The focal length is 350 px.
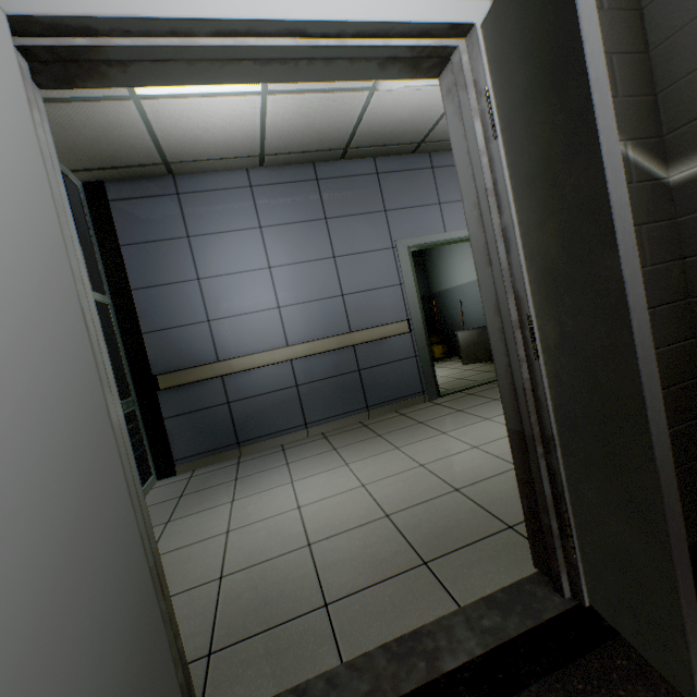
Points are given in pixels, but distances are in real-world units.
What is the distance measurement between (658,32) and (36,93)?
2208 mm

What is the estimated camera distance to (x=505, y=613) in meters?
1.33

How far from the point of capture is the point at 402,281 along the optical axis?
4.64 metres

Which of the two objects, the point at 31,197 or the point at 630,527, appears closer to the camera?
the point at 31,197

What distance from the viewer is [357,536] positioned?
6.64 ft

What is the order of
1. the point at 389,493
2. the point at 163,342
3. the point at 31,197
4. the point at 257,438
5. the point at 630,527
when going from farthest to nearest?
the point at 257,438 → the point at 163,342 → the point at 389,493 → the point at 630,527 → the point at 31,197

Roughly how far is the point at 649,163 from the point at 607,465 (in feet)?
4.04

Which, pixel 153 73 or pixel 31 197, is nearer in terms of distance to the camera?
pixel 31 197

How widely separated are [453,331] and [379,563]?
7.03 m

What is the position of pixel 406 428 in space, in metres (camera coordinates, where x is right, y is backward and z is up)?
(0.63, -3.78, -0.87)

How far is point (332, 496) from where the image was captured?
2.59 metres

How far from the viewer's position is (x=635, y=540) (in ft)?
3.28

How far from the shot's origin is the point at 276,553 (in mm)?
2027

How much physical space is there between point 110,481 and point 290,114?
11.7 ft

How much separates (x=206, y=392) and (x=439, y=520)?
298 centimetres

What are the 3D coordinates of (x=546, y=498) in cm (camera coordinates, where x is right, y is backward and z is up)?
(74, -131, -56)

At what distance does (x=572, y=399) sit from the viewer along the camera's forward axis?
44.5 inches

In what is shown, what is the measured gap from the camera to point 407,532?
1.96m

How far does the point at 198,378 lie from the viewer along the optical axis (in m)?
3.93

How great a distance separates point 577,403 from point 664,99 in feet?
4.29

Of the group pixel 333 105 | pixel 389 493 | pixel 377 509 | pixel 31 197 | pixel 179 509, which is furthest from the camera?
pixel 333 105

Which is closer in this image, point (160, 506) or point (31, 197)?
point (31, 197)

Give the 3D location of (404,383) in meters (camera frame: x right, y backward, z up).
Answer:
(0.75, -4.64, -0.47)
